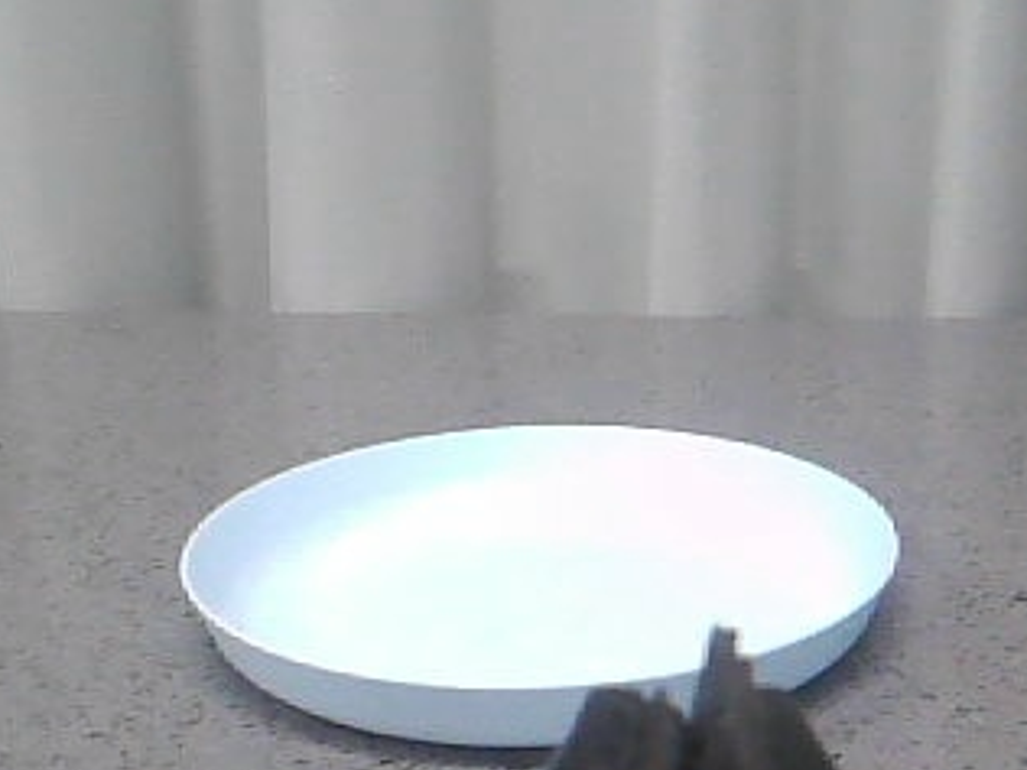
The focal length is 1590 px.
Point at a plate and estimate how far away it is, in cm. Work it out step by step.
Location: (437, 589)
Opposite edges: (186, 586), (882, 586)
Size in the image = 882 - 186 = 696 px
Physical size ≈ 17.2 cm
Depth = focal length · physical size / size in the image = 1590 · 17.2 / 696 = 39.3 cm
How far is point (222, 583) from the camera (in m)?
0.407
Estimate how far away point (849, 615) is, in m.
0.373
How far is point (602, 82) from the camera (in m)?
0.724
